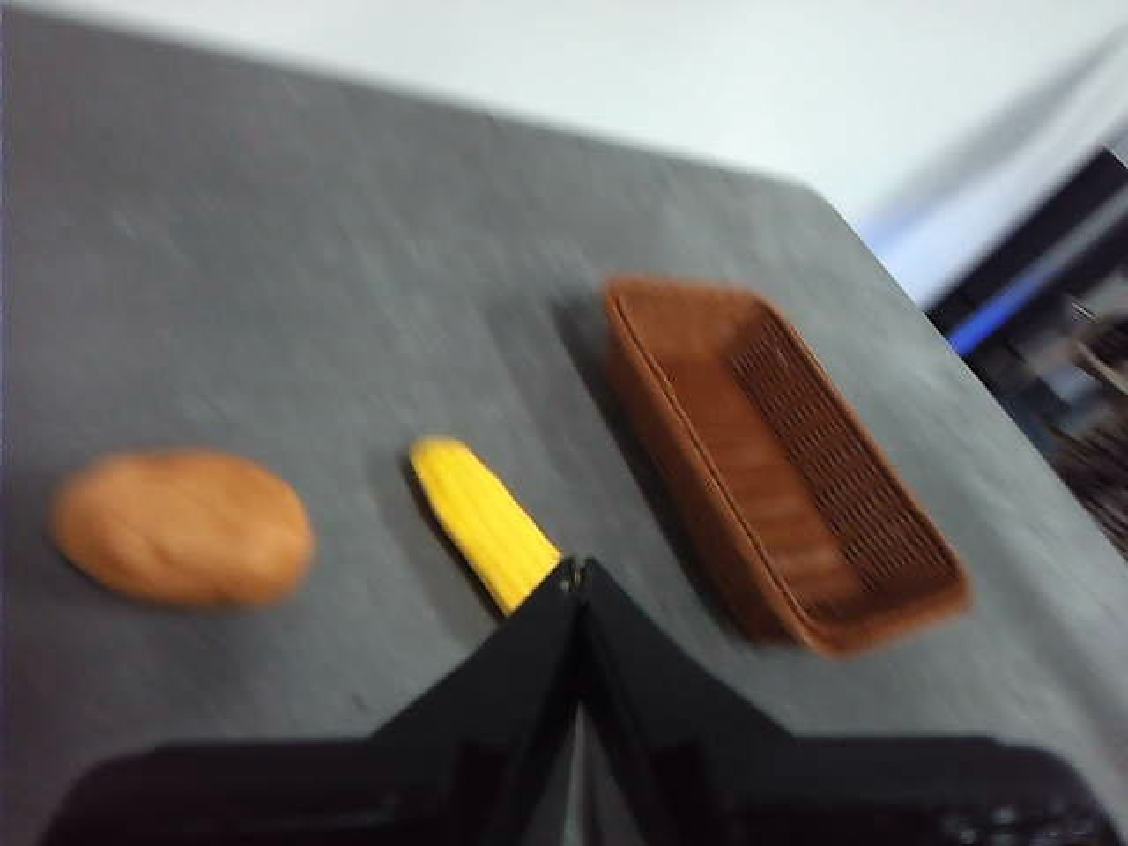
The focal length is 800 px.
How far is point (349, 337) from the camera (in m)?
0.495
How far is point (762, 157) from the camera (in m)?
1.038
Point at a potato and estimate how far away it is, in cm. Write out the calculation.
Position in the image: (182, 526)
Edge pixels: (182, 450), (182, 605)
Size in pixels = 605 - 450 = 155 px
Actual size ≈ 6.4 cm
Distance from the camera = focal length * actual size / size in pixels = 800 * 6.4 / 155 = 33.0 cm
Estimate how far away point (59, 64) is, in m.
0.532
